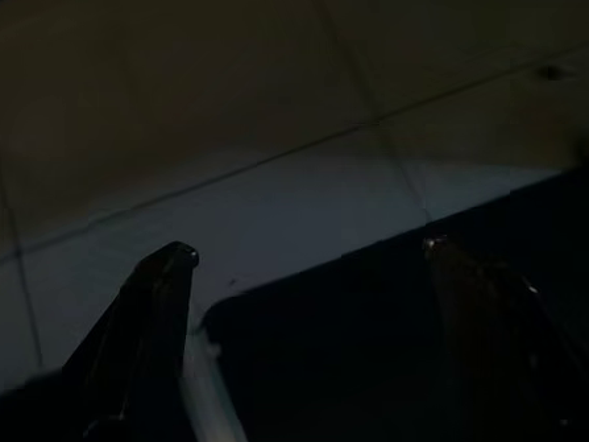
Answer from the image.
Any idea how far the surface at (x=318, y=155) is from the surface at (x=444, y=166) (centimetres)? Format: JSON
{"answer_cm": 19.2}
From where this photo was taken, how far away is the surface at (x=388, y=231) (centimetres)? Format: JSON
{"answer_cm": 77.8}
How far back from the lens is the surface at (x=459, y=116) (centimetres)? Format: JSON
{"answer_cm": 84.3}
